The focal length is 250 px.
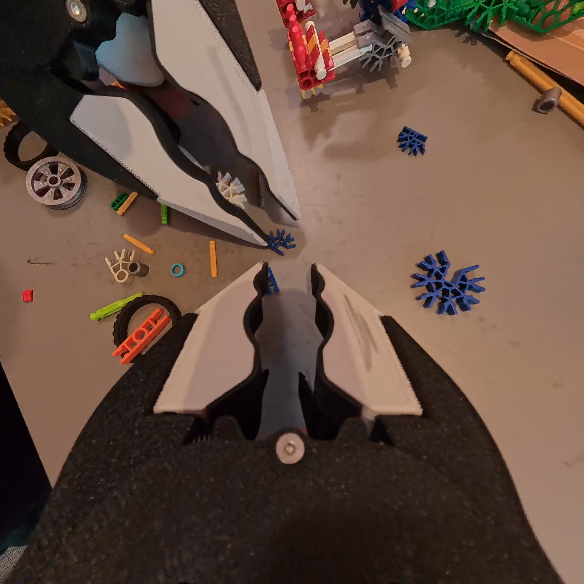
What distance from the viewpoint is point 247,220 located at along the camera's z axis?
0.14 m

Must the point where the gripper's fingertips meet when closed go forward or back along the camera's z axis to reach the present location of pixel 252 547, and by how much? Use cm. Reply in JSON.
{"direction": "back", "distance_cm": 11.3}

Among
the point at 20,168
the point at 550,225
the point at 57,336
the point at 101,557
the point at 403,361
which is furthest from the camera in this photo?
the point at 20,168

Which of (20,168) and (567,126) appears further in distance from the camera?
(20,168)

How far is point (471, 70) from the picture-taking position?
169 millimetres

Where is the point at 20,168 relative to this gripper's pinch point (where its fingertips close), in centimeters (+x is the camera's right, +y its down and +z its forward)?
(-21.8, -8.4, 4.4)

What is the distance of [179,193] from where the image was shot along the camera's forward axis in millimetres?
123

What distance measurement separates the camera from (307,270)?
15.9 cm

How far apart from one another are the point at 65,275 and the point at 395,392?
0.23 meters

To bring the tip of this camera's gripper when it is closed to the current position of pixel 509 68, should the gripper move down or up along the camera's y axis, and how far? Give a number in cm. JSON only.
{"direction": "up", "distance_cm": 13.6}

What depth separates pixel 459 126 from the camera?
0.537 ft

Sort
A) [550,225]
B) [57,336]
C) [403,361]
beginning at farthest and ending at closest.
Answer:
[57,336] > [550,225] > [403,361]

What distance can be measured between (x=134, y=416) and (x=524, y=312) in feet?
0.62

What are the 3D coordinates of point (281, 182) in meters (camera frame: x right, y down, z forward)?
(-0.006, -0.058, 0.129)

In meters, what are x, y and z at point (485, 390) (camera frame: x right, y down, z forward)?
(0.107, 0.055, 0.136)

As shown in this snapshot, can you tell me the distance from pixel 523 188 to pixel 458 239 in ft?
0.17

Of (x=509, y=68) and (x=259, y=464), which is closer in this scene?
(x=259, y=464)

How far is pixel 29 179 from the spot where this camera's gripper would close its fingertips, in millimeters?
208

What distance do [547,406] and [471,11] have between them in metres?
0.25

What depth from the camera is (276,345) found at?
0.503 ft

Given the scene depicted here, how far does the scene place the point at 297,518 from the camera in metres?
0.04

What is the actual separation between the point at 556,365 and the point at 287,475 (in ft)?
0.55

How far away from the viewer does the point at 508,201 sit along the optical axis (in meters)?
0.15

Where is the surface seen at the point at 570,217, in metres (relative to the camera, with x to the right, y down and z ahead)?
(0.166, -0.044, 0.146)

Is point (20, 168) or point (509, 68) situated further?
point (20, 168)

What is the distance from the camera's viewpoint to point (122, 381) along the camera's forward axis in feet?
0.23

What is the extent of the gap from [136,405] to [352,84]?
0.23m
